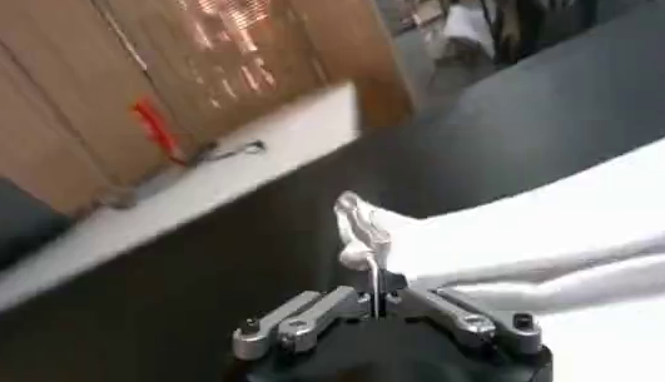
1. Which is at a greater distance from the camera, point (643, 61) or point (89, 213)?
point (89, 213)
2. What's the range from the camera to point (28, 1)? No need to be exact. Write numbers in words.
one hundred twenty-five centimetres
3. distance from camera to point (159, 261)? No need to be exact. Write numbers in words.
sixty-four centimetres
